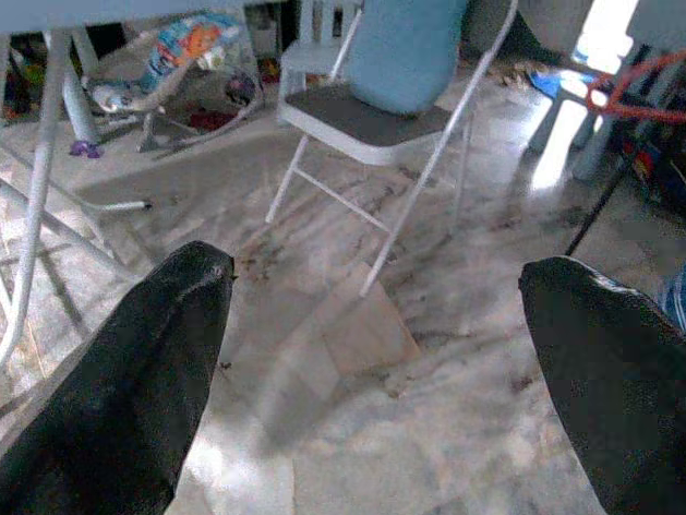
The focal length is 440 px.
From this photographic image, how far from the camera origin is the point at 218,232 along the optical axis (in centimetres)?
123.3

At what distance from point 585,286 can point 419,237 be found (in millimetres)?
1252

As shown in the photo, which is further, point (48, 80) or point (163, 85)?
point (163, 85)

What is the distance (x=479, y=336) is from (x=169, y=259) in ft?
3.45

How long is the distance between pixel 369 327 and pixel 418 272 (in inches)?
9.71

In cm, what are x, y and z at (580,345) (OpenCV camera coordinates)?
(4.3, 1.6, 8.0)

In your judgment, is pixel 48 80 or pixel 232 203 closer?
pixel 48 80

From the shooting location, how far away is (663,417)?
0.06 meters

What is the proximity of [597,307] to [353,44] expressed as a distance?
1137 millimetres

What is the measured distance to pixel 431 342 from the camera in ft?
3.39

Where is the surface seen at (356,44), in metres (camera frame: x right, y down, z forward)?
(0.032, -0.521, 1.070)

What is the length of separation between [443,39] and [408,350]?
0.68m

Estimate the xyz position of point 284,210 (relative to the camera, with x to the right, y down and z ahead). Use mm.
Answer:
(-182, -145, 1361)

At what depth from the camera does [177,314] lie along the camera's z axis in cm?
7.1

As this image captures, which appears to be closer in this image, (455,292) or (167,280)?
(167,280)

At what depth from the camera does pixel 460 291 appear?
45.74 inches

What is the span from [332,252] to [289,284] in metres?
0.17

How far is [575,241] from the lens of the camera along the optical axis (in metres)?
1.09

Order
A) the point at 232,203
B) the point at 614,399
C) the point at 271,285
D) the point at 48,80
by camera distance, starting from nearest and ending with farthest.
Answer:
the point at 614,399 < the point at 48,80 < the point at 271,285 < the point at 232,203

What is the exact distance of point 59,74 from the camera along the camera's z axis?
65.2 cm

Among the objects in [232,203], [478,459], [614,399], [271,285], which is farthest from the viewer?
[232,203]

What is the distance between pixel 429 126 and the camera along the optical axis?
1.00 m

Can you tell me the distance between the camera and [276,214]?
52.66 inches
